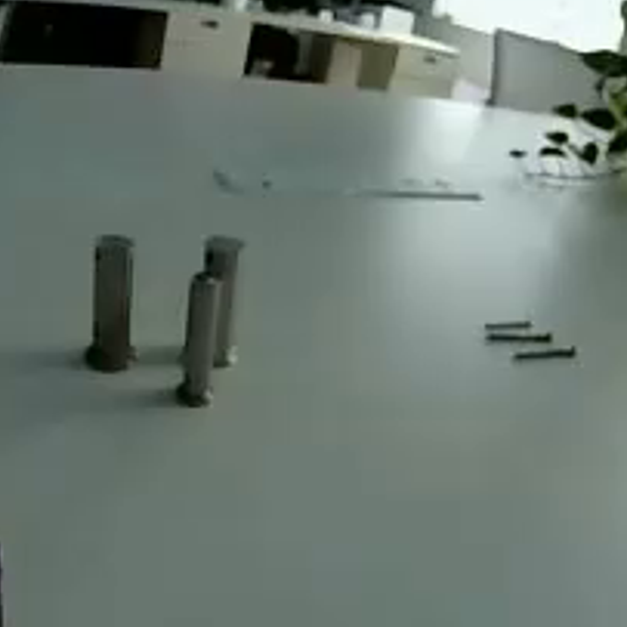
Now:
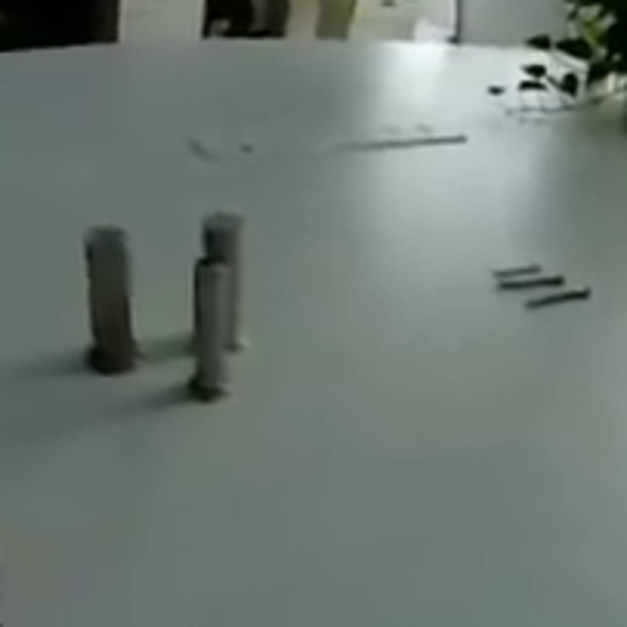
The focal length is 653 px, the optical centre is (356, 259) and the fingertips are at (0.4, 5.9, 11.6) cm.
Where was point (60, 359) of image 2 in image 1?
[59, 354]
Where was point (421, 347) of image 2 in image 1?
[409, 389]
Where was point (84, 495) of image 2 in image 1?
[68, 489]
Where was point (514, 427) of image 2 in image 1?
[490, 474]
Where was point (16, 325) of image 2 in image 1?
[23, 321]
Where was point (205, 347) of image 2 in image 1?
[194, 356]
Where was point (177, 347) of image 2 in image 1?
[169, 355]
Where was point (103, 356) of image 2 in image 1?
[100, 355]
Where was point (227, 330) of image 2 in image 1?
[217, 341]
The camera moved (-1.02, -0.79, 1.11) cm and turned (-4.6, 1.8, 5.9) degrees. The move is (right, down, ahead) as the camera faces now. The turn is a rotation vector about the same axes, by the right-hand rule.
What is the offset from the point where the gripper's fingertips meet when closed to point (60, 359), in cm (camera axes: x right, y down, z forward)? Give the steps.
In image 1: (59, 354)
Lens distortion: too large to triangulate
Depth by eye ≈ 28.6 cm
Right of the camera ≈ -14.1 cm
Down from the camera ≈ 4.8 cm
From the fingertips = (right, down, depth) − fingertips = (-14.1, 4.8, 28.6) − (0.4, 5.9, 11.6) = (-14.5, -1.1, 17.0) cm
Between the fingers? no
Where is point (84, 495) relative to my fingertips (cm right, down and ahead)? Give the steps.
In image 1: (68, 489)
Lens distortion: too large to triangulate
Depth by eye ≈ 21.8 cm
Right of the camera ≈ -10.2 cm
Down from the camera ≈ 8.9 cm
From the fingertips = (right, down, depth) − fingertips = (-10.2, 8.9, 21.8) − (0.4, 5.9, 11.6) = (-10.6, 3.0, 10.2) cm
Between the fingers? no
